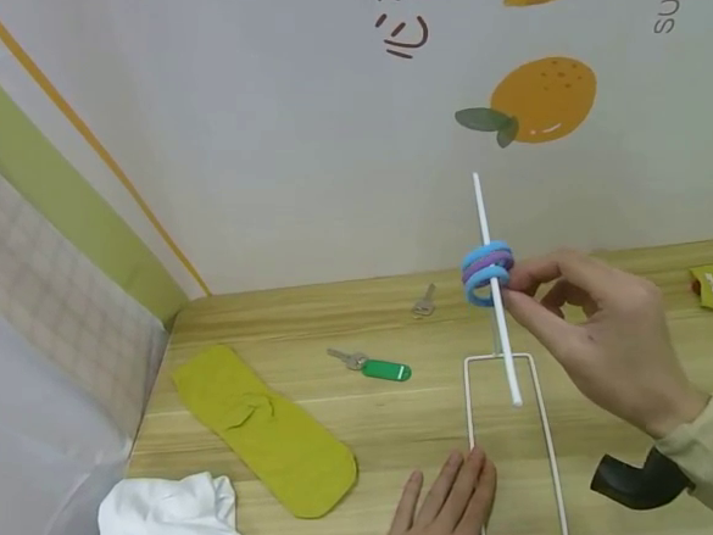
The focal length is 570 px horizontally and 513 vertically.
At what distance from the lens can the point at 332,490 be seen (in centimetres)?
56.1

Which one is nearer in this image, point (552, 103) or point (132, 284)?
point (552, 103)

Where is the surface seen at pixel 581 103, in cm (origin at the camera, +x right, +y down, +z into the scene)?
(20.6, -16.7, 49.9)

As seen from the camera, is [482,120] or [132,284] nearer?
[482,120]

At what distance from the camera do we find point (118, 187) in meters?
0.538

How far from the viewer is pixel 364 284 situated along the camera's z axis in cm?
75.5

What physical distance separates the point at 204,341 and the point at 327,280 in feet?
0.572

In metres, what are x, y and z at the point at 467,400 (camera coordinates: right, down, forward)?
(0.117, 0.155, 0.601)

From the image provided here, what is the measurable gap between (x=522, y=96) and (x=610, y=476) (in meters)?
0.341

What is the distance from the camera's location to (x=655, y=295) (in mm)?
314

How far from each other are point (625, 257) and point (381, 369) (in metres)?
0.338

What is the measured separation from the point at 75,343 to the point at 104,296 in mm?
99

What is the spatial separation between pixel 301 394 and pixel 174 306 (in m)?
0.233

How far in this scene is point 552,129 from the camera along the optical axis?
52.3 cm

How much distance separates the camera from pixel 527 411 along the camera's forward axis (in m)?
0.578

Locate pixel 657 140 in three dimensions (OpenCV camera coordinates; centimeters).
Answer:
(31.3, -14.7, 56.6)

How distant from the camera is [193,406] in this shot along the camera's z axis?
2.155ft

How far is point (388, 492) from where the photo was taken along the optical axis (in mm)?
547

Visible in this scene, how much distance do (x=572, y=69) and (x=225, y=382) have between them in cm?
51.3

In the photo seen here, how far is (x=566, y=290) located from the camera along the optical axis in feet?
1.264
